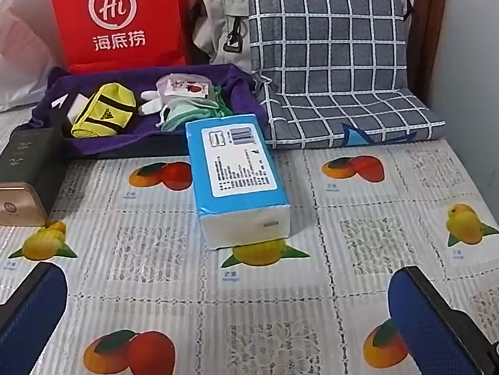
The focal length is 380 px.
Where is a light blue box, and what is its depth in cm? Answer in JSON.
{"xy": [243, 204], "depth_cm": 35.6}
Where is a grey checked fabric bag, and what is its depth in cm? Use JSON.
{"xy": [324, 29], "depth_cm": 56.7}
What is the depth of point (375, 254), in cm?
36.5
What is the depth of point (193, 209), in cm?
43.5
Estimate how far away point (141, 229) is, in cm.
41.2
